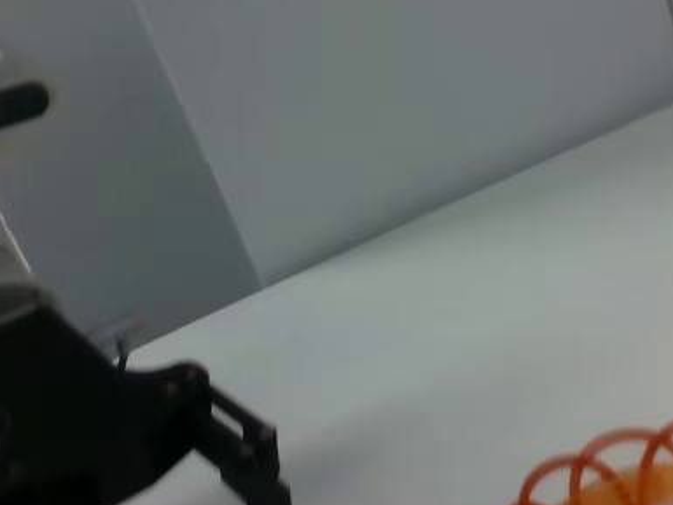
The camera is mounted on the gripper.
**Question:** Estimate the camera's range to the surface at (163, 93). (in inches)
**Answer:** ~34.4 inches.

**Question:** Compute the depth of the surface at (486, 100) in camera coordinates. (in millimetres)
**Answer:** ~816 millimetres.

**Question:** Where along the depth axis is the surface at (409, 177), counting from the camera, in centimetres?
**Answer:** ~81.9 centimetres.

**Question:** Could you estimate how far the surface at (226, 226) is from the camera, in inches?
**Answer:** ~36.0 inches.

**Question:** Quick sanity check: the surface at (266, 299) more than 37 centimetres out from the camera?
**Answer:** Yes.

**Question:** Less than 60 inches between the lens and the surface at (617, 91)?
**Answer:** Yes.

